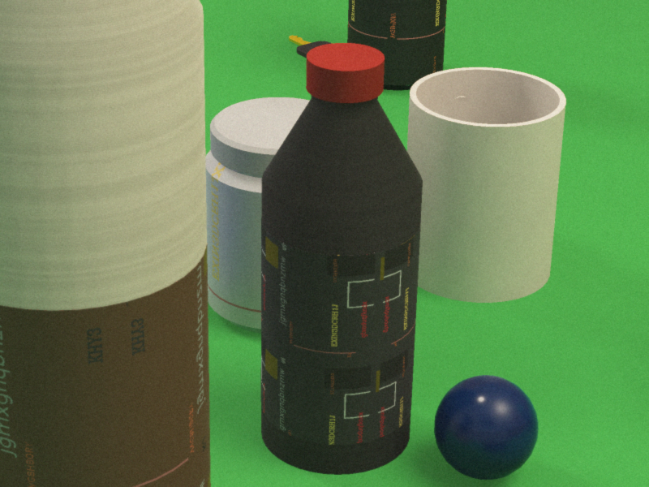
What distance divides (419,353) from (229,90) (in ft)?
1.104

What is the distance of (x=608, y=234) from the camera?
0.890m

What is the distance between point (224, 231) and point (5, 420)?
26.5 cm

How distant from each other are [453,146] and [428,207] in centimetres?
3.8

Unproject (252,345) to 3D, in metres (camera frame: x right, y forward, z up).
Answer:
(-0.034, 0.780, -0.048)

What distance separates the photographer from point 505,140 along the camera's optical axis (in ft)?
2.562

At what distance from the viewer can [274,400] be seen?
2.256 feet

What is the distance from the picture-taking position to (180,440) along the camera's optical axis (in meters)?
0.539

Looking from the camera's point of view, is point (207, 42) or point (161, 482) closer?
point (161, 482)

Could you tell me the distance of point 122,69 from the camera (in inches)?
18.38

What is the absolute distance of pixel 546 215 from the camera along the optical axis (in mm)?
815

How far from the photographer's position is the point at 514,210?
800 millimetres

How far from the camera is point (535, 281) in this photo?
0.828 meters

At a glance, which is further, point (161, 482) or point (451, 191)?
point (451, 191)

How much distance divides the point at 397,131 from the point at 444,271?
20.6 centimetres

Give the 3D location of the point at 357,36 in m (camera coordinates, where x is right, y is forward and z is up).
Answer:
(0.021, 1.056, 0.131)

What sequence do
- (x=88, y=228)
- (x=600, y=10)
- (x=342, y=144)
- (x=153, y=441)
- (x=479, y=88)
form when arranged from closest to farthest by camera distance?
(x=88, y=228)
(x=153, y=441)
(x=342, y=144)
(x=479, y=88)
(x=600, y=10)
